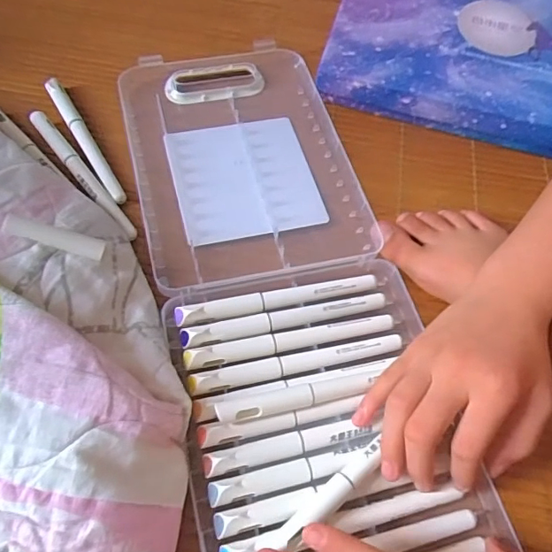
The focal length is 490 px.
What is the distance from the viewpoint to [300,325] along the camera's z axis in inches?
12.03

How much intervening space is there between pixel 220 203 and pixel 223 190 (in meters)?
0.013

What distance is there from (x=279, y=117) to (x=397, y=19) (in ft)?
0.434

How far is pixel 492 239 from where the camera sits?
0.342 metres

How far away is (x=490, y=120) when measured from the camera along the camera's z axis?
382 mm

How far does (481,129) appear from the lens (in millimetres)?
392

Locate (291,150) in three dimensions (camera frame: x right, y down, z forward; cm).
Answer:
(1.2, -10.0, 38.8)

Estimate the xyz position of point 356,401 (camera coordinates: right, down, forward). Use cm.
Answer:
(4.6, 7.2, 28.0)

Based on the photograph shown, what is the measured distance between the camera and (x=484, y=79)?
38.9 centimetres

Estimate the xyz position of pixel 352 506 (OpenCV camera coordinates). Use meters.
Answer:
(0.040, 0.121, 0.256)

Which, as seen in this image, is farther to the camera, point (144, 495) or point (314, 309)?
point (314, 309)

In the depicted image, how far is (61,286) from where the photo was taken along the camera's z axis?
0.270m

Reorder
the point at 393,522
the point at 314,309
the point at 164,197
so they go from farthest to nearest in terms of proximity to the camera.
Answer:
the point at 164,197
the point at 314,309
the point at 393,522

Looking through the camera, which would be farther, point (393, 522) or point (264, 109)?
point (264, 109)

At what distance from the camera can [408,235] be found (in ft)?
1.146

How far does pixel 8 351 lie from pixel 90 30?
1.109 ft

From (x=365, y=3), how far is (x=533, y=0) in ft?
0.491

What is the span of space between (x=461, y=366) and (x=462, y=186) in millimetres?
191

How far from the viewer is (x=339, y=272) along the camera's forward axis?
325mm

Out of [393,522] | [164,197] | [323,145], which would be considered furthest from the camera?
[323,145]

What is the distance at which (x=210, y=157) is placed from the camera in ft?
1.243

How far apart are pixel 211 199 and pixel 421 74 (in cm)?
19.6

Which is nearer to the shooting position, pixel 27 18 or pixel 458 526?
pixel 458 526
